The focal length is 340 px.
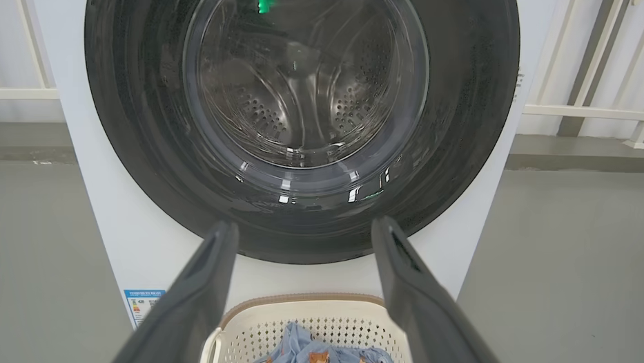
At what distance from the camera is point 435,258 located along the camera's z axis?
22.85 inches

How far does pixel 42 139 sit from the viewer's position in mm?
1170

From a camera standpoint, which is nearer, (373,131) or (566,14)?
(373,131)

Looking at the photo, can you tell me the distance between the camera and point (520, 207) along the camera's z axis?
1.122 metres

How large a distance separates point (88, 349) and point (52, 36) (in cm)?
52.9

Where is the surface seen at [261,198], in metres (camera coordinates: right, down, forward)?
(-0.085, 0.024, 0.481)

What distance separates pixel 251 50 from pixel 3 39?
111.0 cm

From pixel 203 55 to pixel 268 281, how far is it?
0.361 meters

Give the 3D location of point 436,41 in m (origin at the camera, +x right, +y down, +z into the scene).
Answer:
(0.132, -0.160, 0.384)

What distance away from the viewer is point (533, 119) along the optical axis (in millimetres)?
1502

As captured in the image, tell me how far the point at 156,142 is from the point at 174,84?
0.245 feet

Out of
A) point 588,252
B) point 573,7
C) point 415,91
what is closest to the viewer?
point 415,91

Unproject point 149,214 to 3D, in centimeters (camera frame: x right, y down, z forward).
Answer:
(-24.6, 4.8, 47.9)

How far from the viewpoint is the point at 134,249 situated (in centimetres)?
50.7

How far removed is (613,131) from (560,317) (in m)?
1.238

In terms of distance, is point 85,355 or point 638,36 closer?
point 85,355

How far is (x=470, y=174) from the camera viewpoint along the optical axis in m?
0.447

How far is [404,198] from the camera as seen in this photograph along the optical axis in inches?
18.59

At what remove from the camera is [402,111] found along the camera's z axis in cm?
46.8

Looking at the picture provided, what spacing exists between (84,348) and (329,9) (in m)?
0.694

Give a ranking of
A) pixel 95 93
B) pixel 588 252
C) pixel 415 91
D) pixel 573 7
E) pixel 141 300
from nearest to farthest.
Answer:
pixel 95 93
pixel 415 91
pixel 141 300
pixel 588 252
pixel 573 7

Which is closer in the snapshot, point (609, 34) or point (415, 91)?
point (415, 91)

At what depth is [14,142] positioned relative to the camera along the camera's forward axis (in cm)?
113.6
